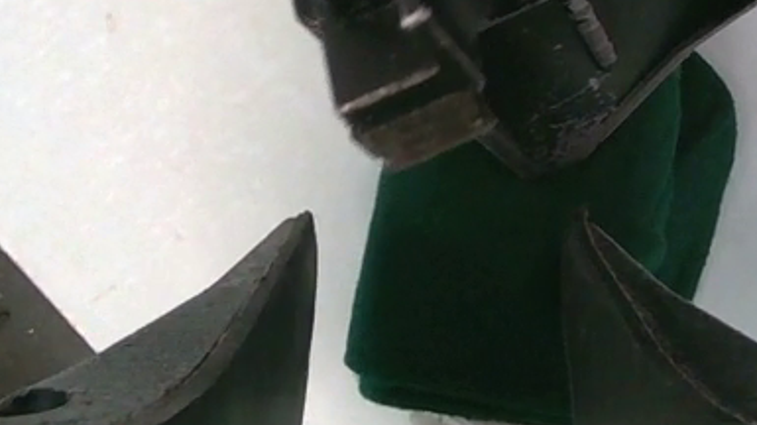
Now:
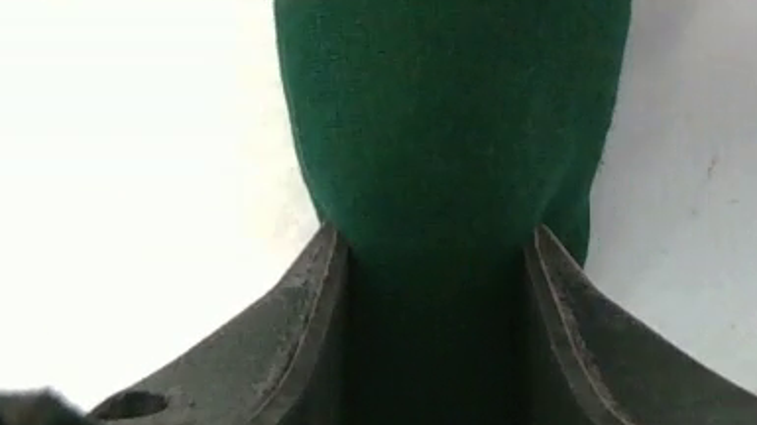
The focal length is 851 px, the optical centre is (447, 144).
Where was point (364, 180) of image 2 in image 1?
moved
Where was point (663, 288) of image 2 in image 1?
hidden
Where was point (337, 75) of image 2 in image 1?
moved
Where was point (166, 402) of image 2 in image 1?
on the gripper
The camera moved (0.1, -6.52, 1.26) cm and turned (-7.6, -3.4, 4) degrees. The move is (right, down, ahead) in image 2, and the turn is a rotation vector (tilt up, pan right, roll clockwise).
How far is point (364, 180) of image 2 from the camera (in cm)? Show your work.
In image 1: it moved, so can't triangulate
Estimated depth ≈ 11.9 cm
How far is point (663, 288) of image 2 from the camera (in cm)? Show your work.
In image 1: hidden, so can't triangulate
Estimated depth ≈ 17.1 cm
